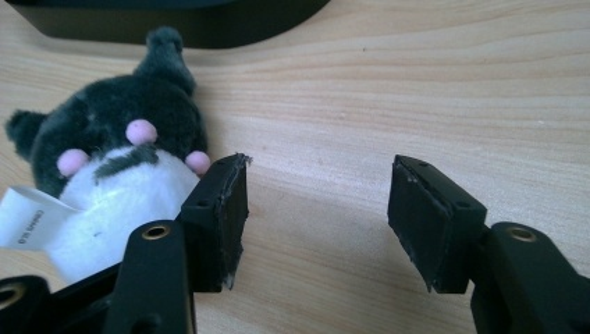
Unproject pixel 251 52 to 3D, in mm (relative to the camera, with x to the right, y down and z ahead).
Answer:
(-26, -70, 185)

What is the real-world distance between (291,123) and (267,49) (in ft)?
0.195

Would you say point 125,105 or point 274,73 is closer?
point 125,105

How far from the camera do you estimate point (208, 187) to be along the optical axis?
7.9 centimetres

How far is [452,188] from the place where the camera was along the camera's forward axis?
3.01 inches

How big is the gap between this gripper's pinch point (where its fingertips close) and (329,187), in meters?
0.021

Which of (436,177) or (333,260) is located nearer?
(436,177)

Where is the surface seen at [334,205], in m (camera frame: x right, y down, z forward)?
(0.017, 0.016, 0.128)

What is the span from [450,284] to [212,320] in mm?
88

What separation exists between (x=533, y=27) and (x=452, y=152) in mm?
84

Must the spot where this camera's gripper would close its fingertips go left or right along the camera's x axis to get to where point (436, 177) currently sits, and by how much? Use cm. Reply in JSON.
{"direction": "right", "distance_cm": 3.0}

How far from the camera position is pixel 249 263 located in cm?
12.4

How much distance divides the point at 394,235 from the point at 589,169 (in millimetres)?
77

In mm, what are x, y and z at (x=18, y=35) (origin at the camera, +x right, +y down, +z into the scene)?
(-238, -113, 260)

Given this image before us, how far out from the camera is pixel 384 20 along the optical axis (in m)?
0.173

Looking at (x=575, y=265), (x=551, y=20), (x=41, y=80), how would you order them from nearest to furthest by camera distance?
(x=575, y=265) < (x=551, y=20) < (x=41, y=80)

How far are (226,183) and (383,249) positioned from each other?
6.8cm

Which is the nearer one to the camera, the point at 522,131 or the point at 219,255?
the point at 219,255

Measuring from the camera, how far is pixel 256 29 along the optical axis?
180mm

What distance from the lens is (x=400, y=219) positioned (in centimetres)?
9.8

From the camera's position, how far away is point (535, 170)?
0.385 feet

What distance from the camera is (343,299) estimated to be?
4.37 inches

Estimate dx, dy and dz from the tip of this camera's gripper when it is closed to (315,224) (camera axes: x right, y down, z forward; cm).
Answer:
(0.0, 1.8, 1.4)

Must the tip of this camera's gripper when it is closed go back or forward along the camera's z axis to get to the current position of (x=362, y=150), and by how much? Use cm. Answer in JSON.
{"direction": "forward", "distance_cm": 2.5}

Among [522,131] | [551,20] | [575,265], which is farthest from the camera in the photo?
[551,20]

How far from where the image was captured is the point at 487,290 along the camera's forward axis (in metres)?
0.065

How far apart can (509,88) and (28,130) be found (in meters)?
0.223
